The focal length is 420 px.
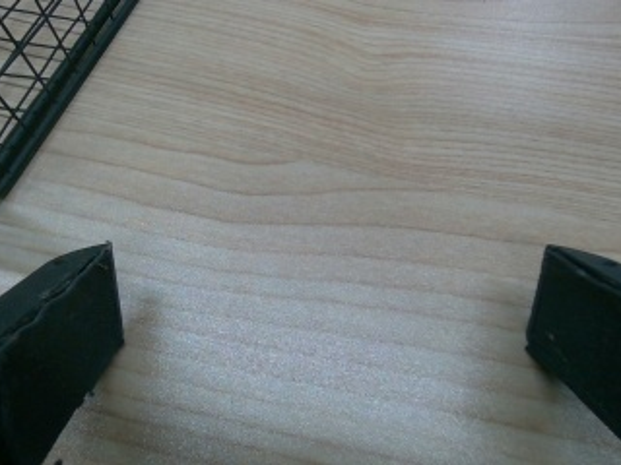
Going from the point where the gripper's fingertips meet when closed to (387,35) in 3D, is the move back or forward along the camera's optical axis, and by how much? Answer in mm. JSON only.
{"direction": "forward", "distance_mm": 30}

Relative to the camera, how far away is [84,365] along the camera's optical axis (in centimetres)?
6.9

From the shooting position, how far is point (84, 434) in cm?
8.4

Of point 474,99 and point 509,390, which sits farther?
point 474,99

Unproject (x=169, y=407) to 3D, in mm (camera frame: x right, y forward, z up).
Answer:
(-30, 87, -37)

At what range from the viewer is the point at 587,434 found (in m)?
0.09

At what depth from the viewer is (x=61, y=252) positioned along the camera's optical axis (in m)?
0.10

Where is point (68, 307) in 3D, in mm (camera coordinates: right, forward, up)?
(-38, 64, -12)

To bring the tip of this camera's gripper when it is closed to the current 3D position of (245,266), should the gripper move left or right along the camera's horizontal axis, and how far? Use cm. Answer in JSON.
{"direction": "left", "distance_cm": 1.8}

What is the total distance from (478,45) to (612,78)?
42mm

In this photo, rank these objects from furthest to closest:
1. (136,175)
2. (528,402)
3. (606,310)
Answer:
(136,175), (528,402), (606,310)

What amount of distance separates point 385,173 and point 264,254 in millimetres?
40

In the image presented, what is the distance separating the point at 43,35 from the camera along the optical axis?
13.6 cm

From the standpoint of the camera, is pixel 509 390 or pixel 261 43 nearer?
pixel 509 390

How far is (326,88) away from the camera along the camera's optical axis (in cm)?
13.0

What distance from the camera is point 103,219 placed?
0.11 metres

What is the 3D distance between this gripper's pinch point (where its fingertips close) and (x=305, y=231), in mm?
9

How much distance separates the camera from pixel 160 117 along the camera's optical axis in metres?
0.12

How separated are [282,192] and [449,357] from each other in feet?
0.19

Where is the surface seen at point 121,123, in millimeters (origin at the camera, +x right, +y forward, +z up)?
(-56, 121, 32)

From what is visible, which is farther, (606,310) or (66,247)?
(66,247)

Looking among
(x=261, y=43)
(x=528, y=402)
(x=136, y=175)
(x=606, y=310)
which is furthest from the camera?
(x=261, y=43)

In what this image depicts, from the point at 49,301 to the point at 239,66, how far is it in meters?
0.10

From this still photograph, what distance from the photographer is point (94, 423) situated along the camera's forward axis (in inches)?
3.34

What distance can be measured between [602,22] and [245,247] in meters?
0.15

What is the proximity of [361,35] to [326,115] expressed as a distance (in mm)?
37

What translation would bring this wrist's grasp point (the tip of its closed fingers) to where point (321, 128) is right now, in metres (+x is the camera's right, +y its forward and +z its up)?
(0.001, 0.010, 0.037)
